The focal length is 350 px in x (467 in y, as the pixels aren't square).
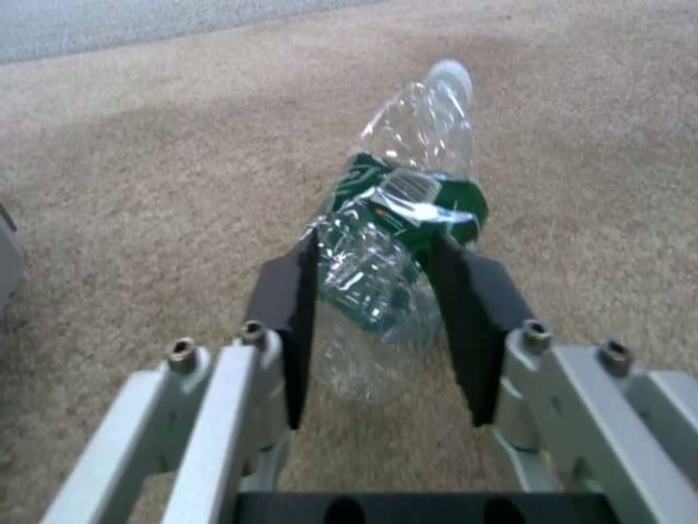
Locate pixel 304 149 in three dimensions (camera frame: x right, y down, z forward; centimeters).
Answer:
(-3.8, -7.1, 30.2)

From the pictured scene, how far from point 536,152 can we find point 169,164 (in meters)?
0.30

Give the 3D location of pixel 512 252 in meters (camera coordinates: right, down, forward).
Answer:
(0.091, -0.003, 0.197)

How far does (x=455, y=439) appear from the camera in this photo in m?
0.14

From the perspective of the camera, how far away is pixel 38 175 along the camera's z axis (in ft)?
1.06

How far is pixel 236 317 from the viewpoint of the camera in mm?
186

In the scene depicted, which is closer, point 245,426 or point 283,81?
point 245,426

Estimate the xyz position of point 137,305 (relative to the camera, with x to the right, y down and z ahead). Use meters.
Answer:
(-0.119, 0.019, 0.199)

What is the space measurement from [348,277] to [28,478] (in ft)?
0.46

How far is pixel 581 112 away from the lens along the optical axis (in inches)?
11.75

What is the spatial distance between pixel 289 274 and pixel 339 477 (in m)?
0.07

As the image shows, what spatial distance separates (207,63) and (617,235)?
504mm

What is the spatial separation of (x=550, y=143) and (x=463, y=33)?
0.860ft

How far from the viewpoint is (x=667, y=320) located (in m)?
0.16

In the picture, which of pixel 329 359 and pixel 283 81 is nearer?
pixel 329 359

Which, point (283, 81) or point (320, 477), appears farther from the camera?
point (283, 81)

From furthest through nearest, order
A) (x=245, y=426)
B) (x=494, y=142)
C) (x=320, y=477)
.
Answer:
1. (x=494, y=142)
2. (x=320, y=477)
3. (x=245, y=426)

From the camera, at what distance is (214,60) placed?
509mm

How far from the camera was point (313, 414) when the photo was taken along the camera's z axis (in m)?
0.15

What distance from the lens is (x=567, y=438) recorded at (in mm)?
63

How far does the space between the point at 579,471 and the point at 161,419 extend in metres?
0.08

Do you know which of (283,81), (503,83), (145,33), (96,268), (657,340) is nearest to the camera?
(657,340)

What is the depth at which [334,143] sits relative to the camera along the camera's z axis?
0.30 meters
